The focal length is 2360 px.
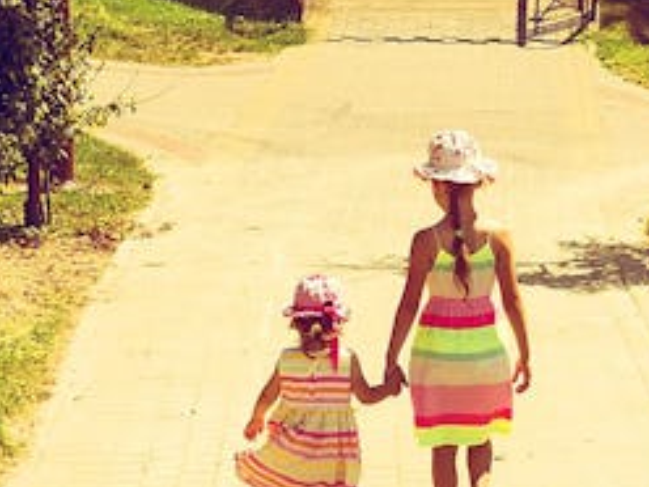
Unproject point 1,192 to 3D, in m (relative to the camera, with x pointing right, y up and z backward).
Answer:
(-2.70, 0.43, -19.77)

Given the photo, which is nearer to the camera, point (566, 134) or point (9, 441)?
point (9, 441)

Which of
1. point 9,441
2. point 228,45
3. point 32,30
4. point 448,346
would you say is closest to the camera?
point 448,346

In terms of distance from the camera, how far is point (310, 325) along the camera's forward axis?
34.5 ft

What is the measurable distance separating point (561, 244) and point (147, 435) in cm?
602

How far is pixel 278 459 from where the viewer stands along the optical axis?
10783mm

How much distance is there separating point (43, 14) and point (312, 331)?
8.15 m

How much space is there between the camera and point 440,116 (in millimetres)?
23708

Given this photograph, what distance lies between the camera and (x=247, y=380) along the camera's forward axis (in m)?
14.4

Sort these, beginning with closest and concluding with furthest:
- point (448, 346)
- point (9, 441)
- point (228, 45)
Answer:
point (448, 346)
point (9, 441)
point (228, 45)

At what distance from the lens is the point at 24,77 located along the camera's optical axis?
18021 millimetres

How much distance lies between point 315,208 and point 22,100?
2.94 m

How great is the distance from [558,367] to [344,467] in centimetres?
431

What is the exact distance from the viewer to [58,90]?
60.1 feet

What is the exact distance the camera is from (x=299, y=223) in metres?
19.1

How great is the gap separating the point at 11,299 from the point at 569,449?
15.5ft

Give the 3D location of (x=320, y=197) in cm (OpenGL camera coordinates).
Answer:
(-3, 39, -2018)

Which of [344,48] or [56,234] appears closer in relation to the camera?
[56,234]

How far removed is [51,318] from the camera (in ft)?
51.8

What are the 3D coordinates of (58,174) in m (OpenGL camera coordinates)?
(-2.24, 0.58, -19.97)

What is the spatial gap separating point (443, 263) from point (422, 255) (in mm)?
103

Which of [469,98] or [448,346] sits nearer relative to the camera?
[448,346]

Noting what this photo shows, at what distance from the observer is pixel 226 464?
1280 centimetres
